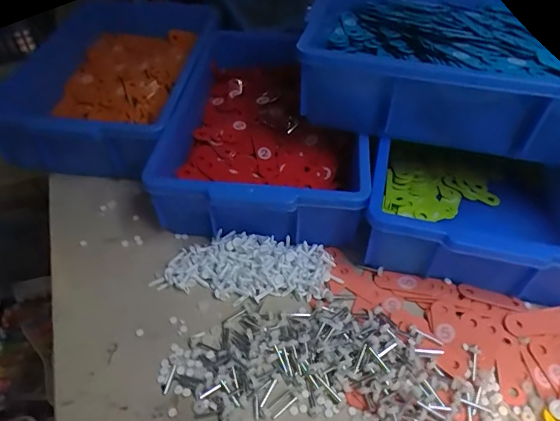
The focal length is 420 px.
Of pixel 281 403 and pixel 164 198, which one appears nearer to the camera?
pixel 281 403

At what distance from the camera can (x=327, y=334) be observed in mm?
408

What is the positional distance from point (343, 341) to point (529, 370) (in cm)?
17.6

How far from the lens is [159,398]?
38.3 centimetres

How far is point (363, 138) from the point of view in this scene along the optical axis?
1.621ft

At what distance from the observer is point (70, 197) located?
0.55 metres

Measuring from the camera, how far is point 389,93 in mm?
431

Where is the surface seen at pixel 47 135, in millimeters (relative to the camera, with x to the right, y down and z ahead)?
(-260, -84, 476)

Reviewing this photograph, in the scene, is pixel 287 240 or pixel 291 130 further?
pixel 291 130

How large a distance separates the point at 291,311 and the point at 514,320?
8.84 inches

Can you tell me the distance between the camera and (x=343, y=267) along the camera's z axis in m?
0.48

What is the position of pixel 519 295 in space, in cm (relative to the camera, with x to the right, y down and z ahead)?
(24.8, 8.8, 44.1)

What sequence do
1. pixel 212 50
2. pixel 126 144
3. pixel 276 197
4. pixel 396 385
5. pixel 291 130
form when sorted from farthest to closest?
pixel 212 50 → pixel 291 130 → pixel 126 144 → pixel 276 197 → pixel 396 385

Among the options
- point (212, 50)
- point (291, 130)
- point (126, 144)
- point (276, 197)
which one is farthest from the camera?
point (212, 50)

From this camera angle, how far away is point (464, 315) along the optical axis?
43.2 centimetres

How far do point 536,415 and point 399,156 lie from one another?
34.5 centimetres

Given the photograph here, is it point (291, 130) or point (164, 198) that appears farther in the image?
point (291, 130)

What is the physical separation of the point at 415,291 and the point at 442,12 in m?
0.36

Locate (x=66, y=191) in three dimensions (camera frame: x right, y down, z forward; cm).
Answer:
(-27.9, -2.5, 55.5)

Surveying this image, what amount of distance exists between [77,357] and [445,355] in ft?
1.16

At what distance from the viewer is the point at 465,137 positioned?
1.522 feet

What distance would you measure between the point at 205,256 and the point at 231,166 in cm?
12.0

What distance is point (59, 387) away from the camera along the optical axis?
38.8cm
